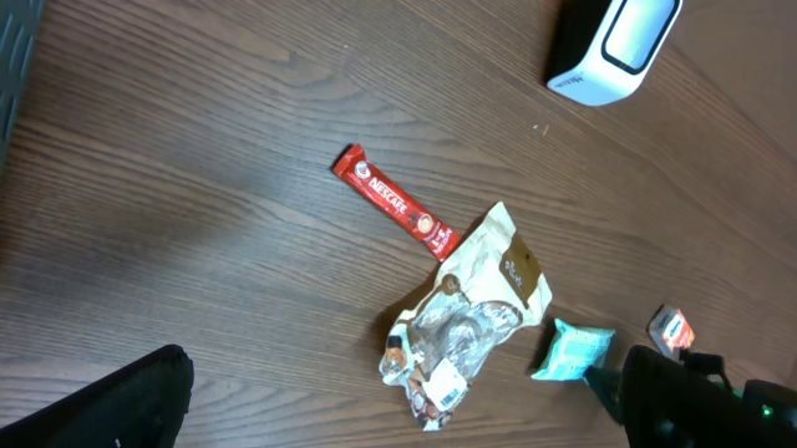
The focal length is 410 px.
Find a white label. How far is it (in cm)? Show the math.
Pixel: (446, 386)
Opposite edges: (430, 397), (459, 373)
Span in pixels = sqrt((459 - 430)^2 + (397 - 373)^2) = 38 px
Actual span ≈ 3.8 cm
Depth = focal length * actual span / span in pixels = 410 * 3.8 / 38 = 41.0 cm
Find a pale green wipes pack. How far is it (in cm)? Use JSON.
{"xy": [579, 347], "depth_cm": 51.8}
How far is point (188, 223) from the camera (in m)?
0.320
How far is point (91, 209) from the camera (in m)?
0.291
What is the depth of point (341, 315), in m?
0.388
